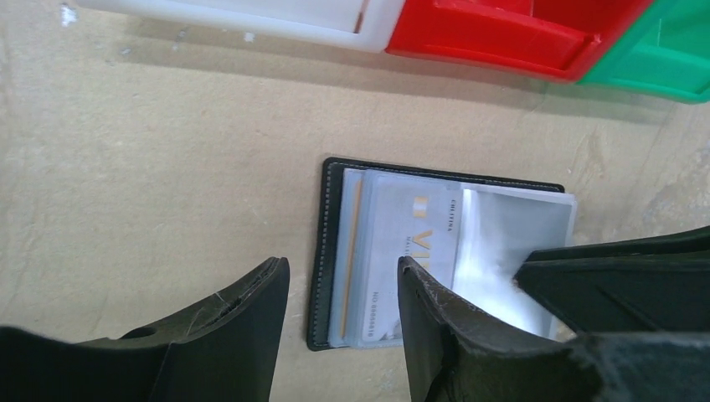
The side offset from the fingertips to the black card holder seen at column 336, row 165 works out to 5 mm left.
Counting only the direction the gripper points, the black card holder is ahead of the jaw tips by 59 mm.
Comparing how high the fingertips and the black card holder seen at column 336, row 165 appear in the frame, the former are lower.
